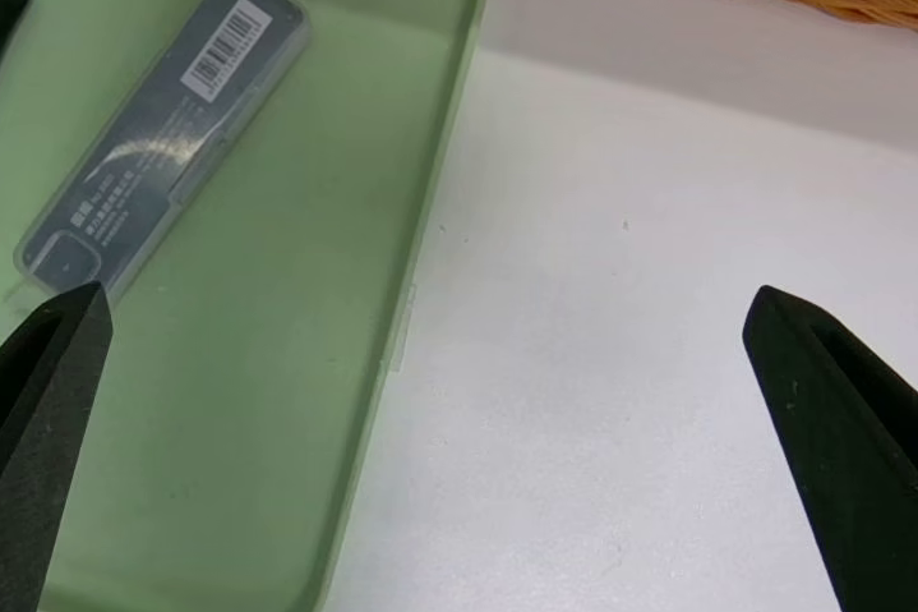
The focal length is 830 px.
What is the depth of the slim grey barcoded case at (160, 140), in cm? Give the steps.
Physical span ~ 3.6 cm
Opposite edges: (120, 110), (209, 177)
Apparent span = sqrt((209 - 120)**2 + (177 - 110)**2) = 111 px
Depth = focal length * physical span / apparent span = 830 * 3.6 / 111 = 26.9 cm
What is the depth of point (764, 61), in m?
0.284
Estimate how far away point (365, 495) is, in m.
0.288
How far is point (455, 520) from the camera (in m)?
0.286
